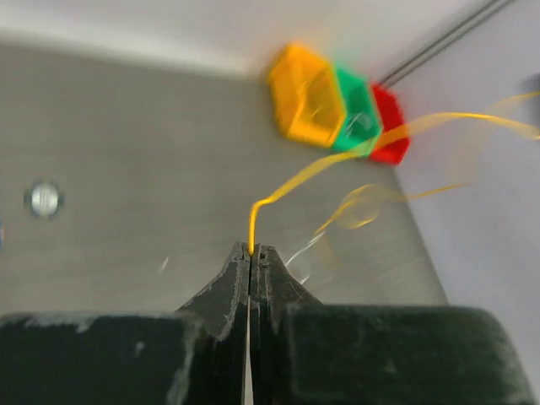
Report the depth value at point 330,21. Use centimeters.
69.6cm
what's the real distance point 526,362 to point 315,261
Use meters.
0.573m
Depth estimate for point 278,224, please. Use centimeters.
62.6cm
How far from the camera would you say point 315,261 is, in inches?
25.5in
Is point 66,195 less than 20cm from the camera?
no
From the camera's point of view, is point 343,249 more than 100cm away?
no
